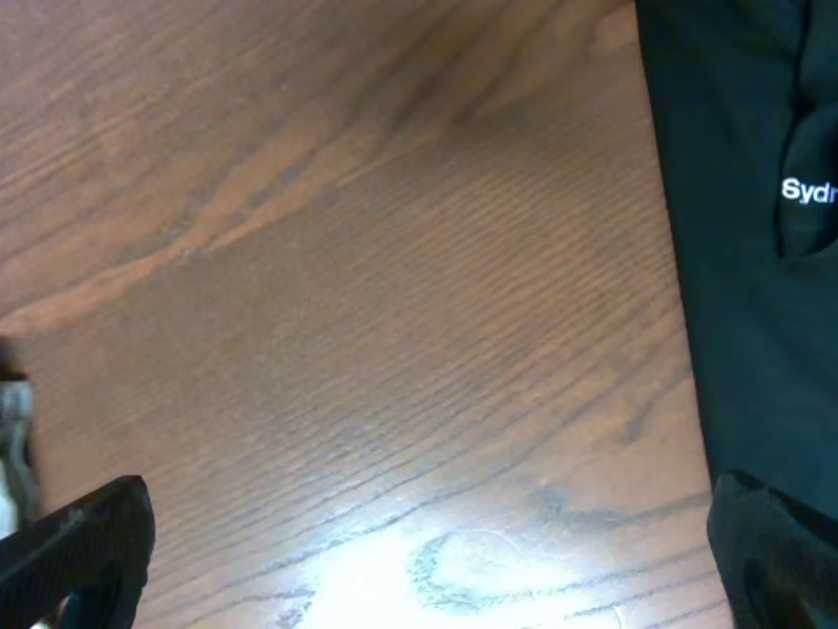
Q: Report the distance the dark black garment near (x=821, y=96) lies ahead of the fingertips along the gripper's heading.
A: 206 millimetres
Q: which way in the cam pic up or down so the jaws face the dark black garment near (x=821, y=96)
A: up
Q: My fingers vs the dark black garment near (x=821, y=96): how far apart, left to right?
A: right: 181 millimetres
